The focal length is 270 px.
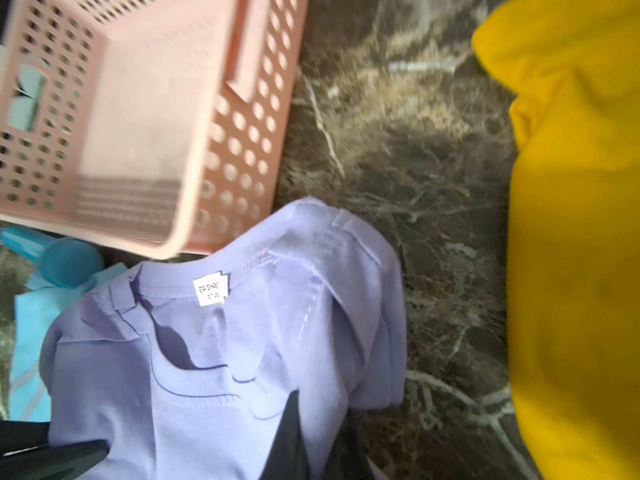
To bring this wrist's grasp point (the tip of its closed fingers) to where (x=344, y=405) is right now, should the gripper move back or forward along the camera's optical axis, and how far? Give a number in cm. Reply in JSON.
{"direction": "back", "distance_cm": 2.1}

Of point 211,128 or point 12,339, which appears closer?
point 211,128

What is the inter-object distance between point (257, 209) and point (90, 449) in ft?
0.556

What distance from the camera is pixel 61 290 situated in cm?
28.2

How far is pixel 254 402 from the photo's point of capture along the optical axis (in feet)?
0.462

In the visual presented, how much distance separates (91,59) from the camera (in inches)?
12.72

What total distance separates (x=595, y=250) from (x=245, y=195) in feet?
0.589

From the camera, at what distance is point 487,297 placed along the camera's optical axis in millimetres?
146

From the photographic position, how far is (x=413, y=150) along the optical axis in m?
0.175

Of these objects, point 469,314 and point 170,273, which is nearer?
point 469,314

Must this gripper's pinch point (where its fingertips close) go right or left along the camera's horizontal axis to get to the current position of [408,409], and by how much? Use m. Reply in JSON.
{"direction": "right", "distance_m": 0.052}

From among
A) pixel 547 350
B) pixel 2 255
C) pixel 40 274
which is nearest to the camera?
pixel 547 350

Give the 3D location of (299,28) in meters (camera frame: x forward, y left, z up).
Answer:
(0.213, 0.016, 0.155)

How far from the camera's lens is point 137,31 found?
0.316 metres

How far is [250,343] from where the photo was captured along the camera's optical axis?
14.4 centimetres

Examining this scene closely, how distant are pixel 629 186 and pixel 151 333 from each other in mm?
261

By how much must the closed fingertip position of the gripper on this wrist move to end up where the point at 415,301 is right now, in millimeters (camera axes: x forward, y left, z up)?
(67, -58, 18)

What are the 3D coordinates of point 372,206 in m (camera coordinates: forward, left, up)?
(0.181, -0.035, 0.021)

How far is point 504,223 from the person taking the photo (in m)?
0.149

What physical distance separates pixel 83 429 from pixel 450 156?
0.881 feet

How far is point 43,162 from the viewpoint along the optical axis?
0.299 meters

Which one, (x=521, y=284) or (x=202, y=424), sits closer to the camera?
(x=521, y=284)

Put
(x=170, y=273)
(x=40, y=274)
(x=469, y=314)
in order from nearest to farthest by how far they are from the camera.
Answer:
1. (x=469, y=314)
2. (x=170, y=273)
3. (x=40, y=274)

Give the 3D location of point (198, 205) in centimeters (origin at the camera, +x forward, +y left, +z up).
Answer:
(14.0, 6.4, 1.7)

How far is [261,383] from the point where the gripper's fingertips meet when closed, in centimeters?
5.2

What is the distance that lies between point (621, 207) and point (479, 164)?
61 mm

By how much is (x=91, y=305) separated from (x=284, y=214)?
0.499 feet
